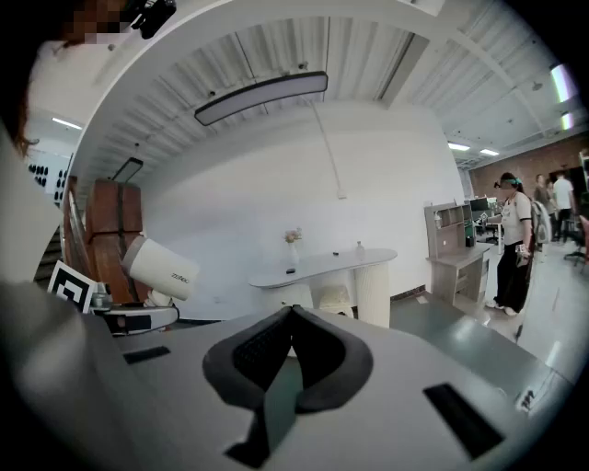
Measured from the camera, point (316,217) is 139.5 cm away.
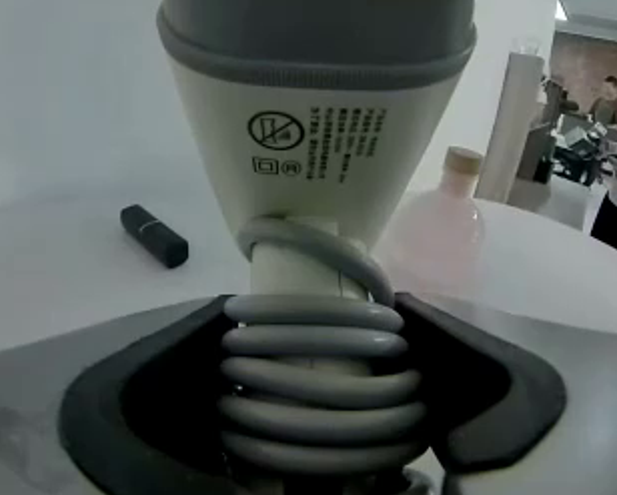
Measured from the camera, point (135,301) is 19.0 cm away.
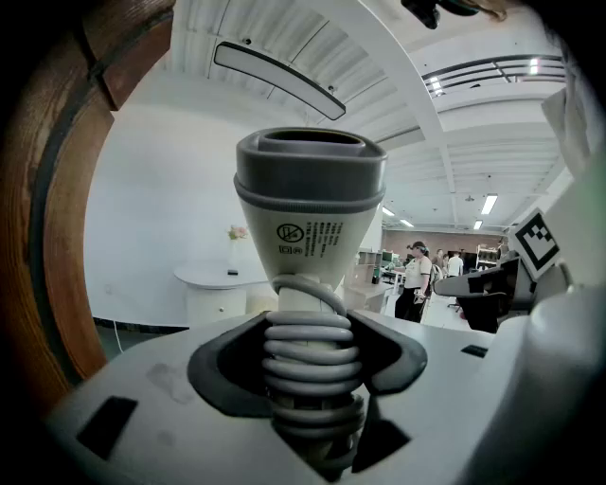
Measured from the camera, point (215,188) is 106.4 cm away.
